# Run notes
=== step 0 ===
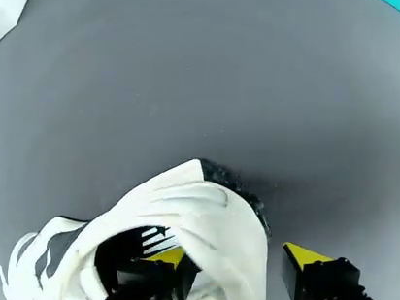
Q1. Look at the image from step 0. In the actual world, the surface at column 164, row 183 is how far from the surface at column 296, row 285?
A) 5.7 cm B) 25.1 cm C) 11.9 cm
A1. C) 11.9 cm

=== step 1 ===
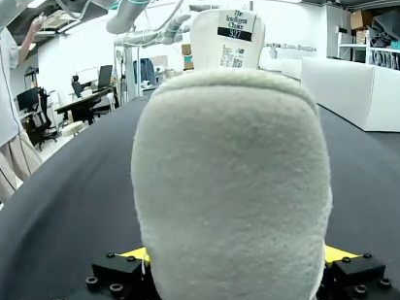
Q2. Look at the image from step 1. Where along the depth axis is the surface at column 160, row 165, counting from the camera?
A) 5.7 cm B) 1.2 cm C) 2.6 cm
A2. A) 5.7 cm

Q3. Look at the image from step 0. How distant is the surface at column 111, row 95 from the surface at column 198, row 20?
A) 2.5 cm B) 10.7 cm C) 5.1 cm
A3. B) 10.7 cm

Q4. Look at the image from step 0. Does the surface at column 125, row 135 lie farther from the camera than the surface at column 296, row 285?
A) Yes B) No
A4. A) Yes

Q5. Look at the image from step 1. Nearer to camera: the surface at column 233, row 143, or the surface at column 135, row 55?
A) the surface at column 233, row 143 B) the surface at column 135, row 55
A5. A) the surface at column 233, row 143

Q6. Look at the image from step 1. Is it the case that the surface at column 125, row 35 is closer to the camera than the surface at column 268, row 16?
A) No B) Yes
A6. B) Yes

